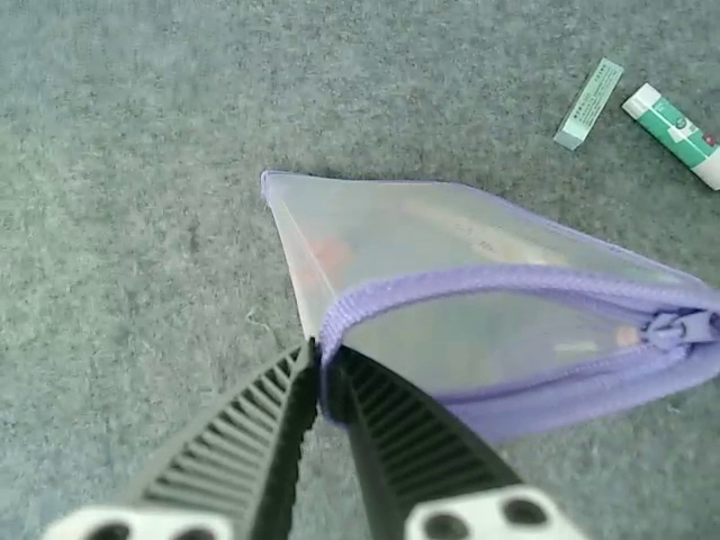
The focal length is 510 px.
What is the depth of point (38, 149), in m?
0.324
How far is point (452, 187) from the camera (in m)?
0.329
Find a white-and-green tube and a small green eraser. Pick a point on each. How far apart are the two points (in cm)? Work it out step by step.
White-and-green tube: at (675, 118), depth ~ 32.8 cm
Small green eraser: at (590, 104), depth ~ 33.3 cm
Offset in the image plane ~ 5.4 cm
Depth offset = 33.3 - 32.8 = 0.5 cm
Total distance = sqrt(offset in the image plane**2 + depth offset**2) = sqrt(5.4**2 + 0.5**2) = 5.4 cm
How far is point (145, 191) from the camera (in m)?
0.322
